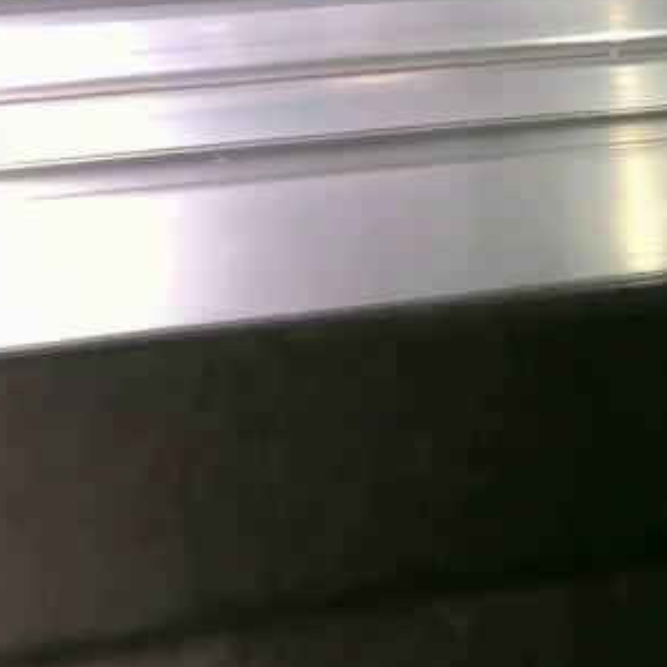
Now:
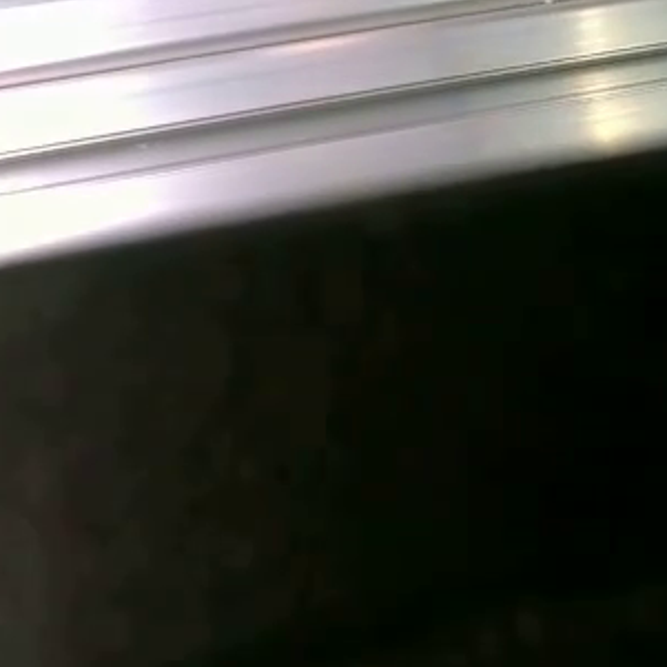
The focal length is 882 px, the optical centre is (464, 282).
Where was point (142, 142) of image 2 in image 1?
[185, 164]
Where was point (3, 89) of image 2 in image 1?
[54, 102]
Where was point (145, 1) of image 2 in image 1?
[198, 27]
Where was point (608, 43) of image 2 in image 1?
[645, 98]
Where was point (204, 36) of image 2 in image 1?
[254, 65]
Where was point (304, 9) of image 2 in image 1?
[353, 47]
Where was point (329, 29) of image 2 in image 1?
[376, 68]
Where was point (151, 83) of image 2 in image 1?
[199, 106]
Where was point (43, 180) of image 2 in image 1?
[84, 193]
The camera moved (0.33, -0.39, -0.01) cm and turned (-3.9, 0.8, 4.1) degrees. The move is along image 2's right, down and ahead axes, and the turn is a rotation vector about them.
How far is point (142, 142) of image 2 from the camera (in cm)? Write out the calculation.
Match in image 1: (185, 164)
Lens distortion: small
With the camera's turn undone = (185, 164) rotated by (3.9, -0.8, -4.1) degrees = (158, 123)
Disparity in y = 123 - 142 = -19 px
Pixels from centre = 123 - 282 = -159 px
Depth = (focal length * move down - pixels from centre * move ahead) / disparity = (882 * (-0.39) - (-159) * (-0.01)) / (-19) = (-343.98 - 1.59) / (-19) = -345.57 / (-19) = 18.2 cm
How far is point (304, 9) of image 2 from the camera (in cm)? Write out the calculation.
Match in image 1: (353, 47)
Lens distortion: small
With the camera's turn undone = (353, 47) rotated by (3.9, -0.8, -4.1) degrees = (319, -10)
Disparity in y = -10 - 9 = -19 px
Pixels from centre = -10 - 282 = -292 px
Depth = (focal length * move down - pixels from centre * move ahead) / disparity = (882 * (-0.39) - (-292) * (-0.01)) / (-19) = (-343.98 - 2.92) / (-19) = -346.9 / (-19) = 18.3 cm
